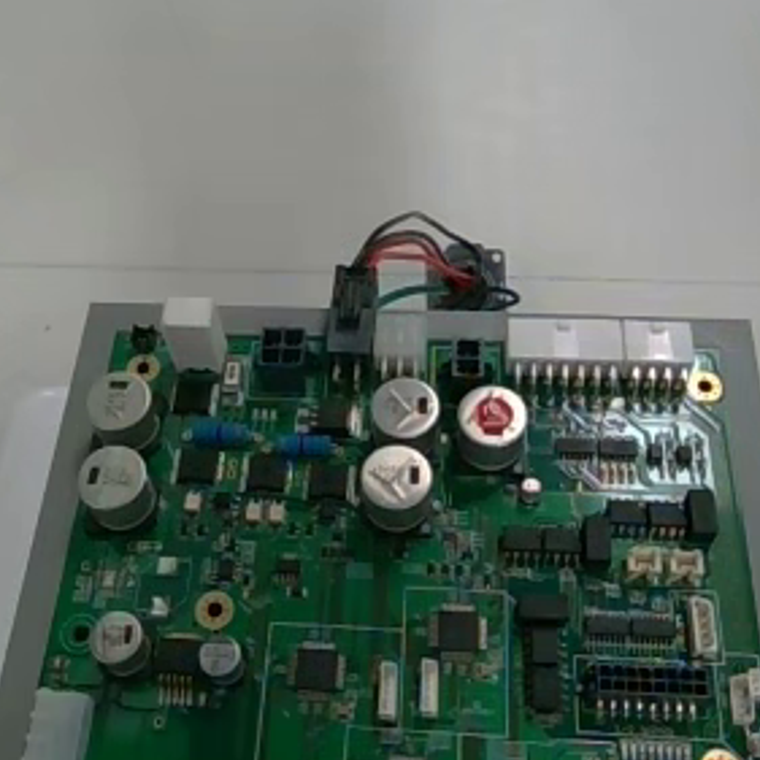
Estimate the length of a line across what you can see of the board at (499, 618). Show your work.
Physical size: about 17.2 cm
Endpoints: (59, 593), (758, 634)
Apparent size = sqrt((758 - 59)^2 + (634 - 593)^2) = 700 px
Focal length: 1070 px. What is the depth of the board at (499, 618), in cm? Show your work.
Depth = focal length * physical size / apparent size = 1070 * 17.2 / 700 = 26.3 cm
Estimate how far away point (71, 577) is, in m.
0.274
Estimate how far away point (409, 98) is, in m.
0.566
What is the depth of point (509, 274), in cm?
49.2
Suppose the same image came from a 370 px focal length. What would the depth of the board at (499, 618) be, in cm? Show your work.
Depth = focal length * physical size / apparent size = 370 * 17.2 / 700 = 9.1 cm
